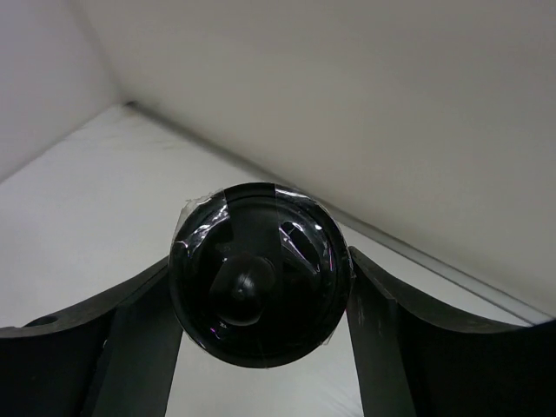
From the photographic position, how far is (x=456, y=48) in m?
0.265

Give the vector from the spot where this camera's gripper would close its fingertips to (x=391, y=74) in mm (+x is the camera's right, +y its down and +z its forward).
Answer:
(107, -144, 163)

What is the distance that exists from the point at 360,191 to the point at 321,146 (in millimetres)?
81

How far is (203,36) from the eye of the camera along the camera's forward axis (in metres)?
0.417

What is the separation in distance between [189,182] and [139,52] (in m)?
0.211

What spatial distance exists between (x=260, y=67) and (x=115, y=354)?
0.380 metres

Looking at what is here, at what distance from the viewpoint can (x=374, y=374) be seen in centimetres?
9.8

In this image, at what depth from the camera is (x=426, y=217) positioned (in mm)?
423

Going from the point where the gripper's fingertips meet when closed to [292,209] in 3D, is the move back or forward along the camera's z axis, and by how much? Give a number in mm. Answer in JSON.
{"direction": "back", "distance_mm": 31}

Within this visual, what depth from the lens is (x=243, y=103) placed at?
466 mm

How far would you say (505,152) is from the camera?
0.305m

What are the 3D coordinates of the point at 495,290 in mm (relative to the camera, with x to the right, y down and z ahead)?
(279, 103, 440)

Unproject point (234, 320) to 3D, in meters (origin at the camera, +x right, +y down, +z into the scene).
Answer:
(-0.014, 0.034, 0.107)

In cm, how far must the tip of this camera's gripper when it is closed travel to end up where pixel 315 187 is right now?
37.1

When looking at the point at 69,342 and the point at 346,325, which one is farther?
the point at 346,325

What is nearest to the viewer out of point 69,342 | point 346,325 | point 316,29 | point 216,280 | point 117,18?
point 69,342

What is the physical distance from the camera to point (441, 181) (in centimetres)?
36.9

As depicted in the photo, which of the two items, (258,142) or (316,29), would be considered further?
(258,142)

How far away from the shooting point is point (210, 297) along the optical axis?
0.354ft

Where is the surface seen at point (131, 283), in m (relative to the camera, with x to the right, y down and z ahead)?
(-0.044, 0.022, 0.102)

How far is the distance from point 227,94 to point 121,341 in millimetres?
439

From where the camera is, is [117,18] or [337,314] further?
[117,18]

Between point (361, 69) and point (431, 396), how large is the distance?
0.317 m

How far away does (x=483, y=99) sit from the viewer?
0.282m

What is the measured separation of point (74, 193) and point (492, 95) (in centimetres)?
59.9

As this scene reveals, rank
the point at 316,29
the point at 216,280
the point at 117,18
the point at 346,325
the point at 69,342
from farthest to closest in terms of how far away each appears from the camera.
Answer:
1. the point at 117,18
2. the point at 346,325
3. the point at 316,29
4. the point at 216,280
5. the point at 69,342

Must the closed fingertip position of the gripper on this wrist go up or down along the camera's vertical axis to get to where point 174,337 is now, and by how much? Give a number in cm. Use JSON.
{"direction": "down", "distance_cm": 2.5}
